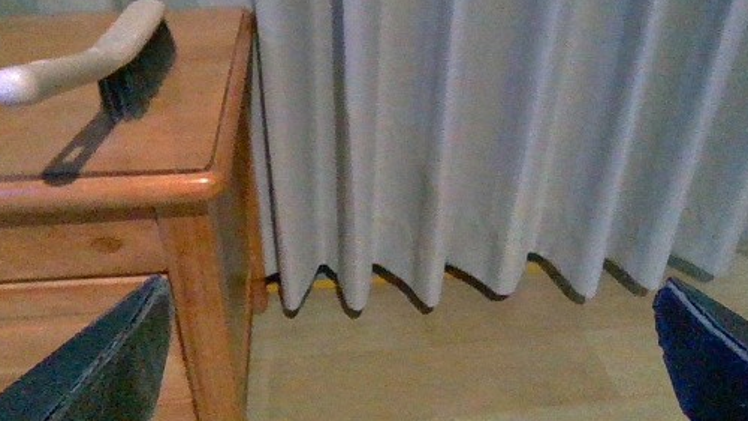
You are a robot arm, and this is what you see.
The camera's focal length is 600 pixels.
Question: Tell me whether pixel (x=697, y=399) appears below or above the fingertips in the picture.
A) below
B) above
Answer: A

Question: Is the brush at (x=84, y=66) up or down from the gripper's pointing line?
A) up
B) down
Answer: B

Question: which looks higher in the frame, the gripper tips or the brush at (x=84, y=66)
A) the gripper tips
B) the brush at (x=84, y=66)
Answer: B

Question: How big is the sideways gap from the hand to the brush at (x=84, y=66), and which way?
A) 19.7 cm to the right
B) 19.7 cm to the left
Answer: B

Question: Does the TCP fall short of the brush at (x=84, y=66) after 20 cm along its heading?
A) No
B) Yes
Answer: B

